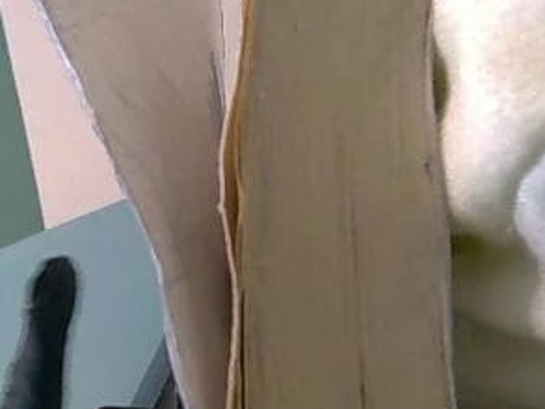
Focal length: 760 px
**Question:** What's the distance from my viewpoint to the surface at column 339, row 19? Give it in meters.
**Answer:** 0.068 meters

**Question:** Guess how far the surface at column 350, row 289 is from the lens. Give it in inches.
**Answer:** 2.4 inches

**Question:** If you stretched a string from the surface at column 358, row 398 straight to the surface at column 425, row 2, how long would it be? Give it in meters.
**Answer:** 0.036 meters

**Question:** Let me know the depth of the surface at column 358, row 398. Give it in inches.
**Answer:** 2.4 inches

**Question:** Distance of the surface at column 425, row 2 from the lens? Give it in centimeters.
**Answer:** 7.1 centimeters

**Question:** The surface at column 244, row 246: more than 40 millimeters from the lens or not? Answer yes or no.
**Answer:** Yes

